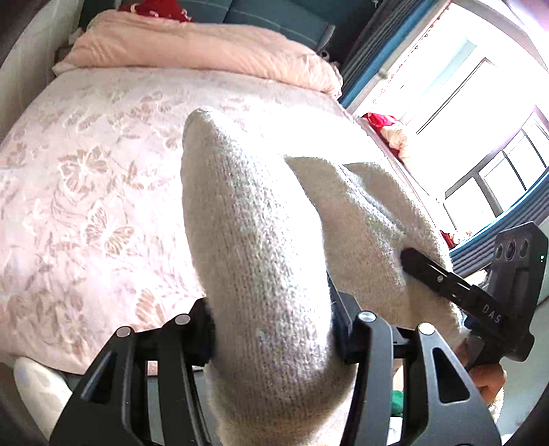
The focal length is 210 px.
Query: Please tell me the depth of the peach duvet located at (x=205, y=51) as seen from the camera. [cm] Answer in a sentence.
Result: I'd say 68.6 centimetres.
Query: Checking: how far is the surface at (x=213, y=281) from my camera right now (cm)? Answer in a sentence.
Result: It's 8.0 centimetres away.
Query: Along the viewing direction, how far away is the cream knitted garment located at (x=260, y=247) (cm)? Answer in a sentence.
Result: It's about 8.0 centimetres away.
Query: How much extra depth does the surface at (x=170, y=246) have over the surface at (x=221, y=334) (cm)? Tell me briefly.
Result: About 22.4 centimetres.
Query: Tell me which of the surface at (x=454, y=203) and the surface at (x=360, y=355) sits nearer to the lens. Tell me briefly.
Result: The surface at (x=360, y=355), by the look of it.
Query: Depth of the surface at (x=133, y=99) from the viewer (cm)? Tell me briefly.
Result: 44.3 centimetres.
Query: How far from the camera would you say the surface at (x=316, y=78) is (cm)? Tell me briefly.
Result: Somewhere near 122.0 centimetres.
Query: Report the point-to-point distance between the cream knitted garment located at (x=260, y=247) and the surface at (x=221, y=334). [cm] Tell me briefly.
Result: 3.8 centimetres or so.
